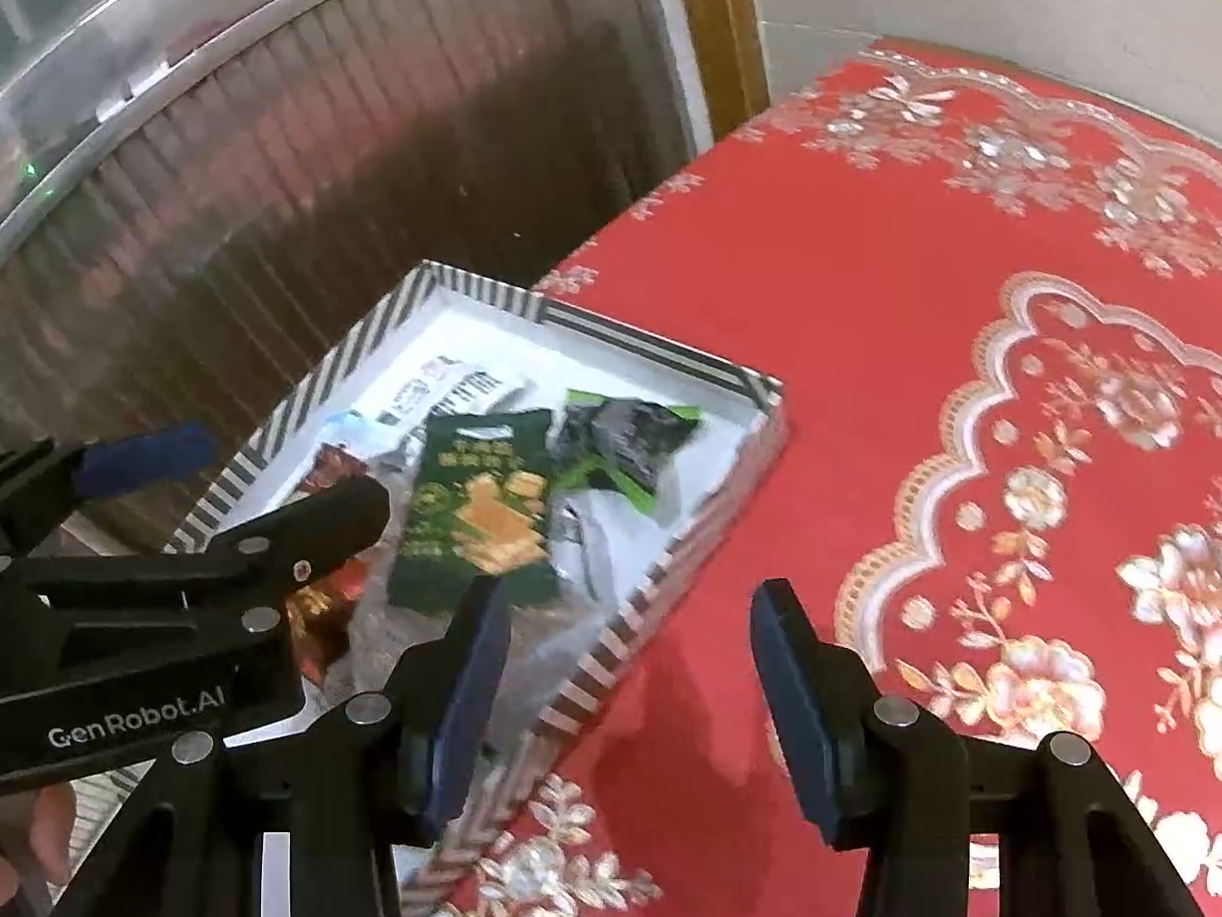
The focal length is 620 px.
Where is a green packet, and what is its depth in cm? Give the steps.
Location: (482, 491)
Endpoints: (407, 514), (549, 508)
Apparent size = √((549 - 407)² + (514 - 508)²) = 142 px
Actual size ≈ 4.8 cm
Distance from the camera = focal length × actual size / apparent size = 620 × 4.8 / 142 = 21.0 cm
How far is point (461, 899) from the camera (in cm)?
17.0
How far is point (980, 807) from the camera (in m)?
0.063
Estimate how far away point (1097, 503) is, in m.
0.193
